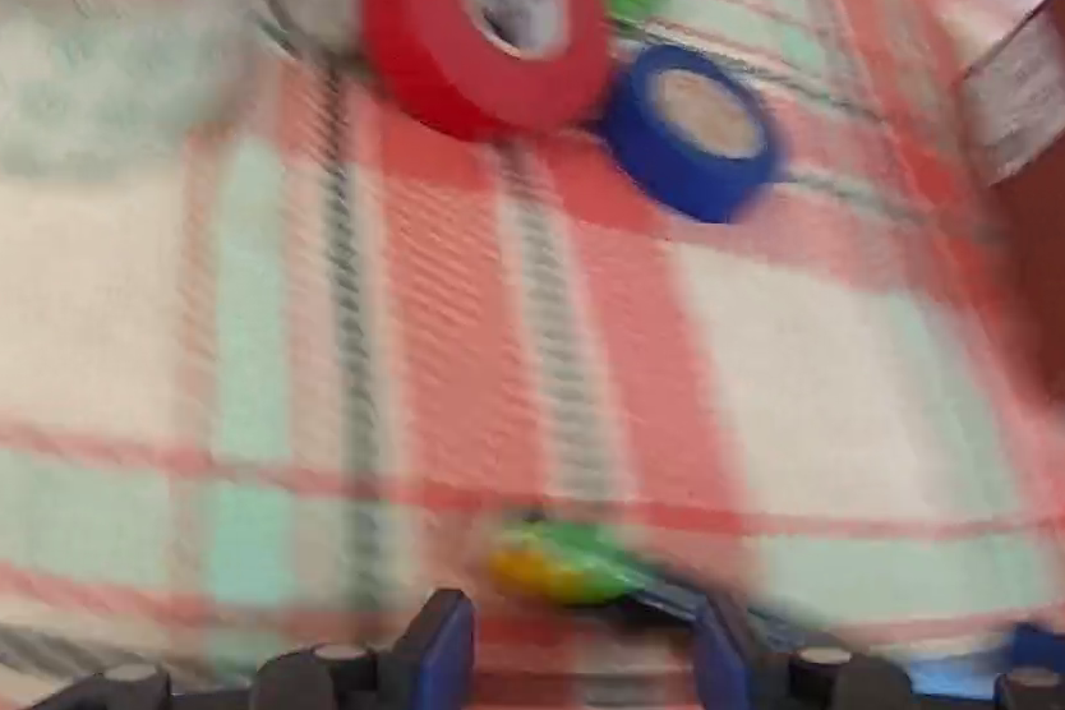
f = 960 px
Split the photo with one vertical cut so the blue tape roll near <685, 125> and the red tape roll near <487, 33> land in different parts: is the blue tape roll near <685, 125> in the left or right part? -> right
If the arm must grab whichever item is horizontally nearer the right edge of the image, which does it take, the blue tape roll near <685, 125> or the red tape roll near <487, 33>? -> the blue tape roll
